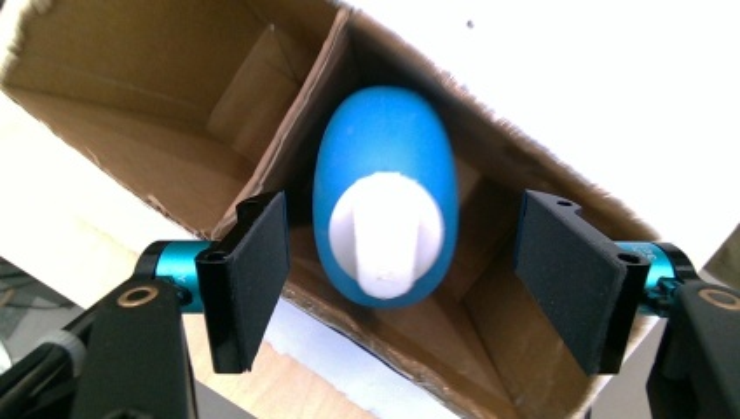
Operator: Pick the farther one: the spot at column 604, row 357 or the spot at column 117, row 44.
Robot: spot at column 117, row 44
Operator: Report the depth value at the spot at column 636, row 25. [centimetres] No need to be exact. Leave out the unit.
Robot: 27
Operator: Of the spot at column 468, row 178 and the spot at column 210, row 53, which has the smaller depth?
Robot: spot at column 210, row 53
